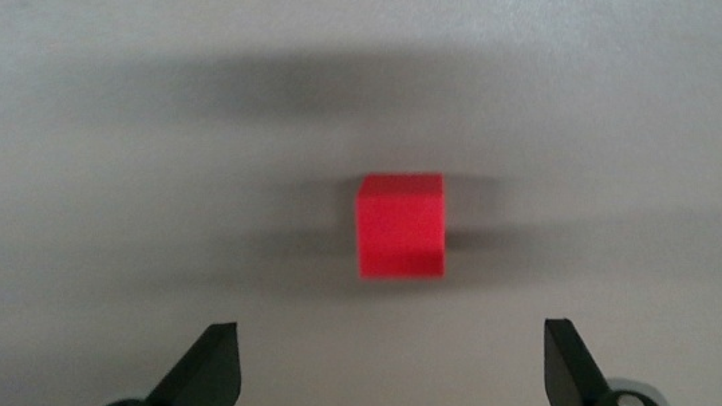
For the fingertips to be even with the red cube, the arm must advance four centimetres.
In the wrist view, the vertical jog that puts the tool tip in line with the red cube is three centimetres up.
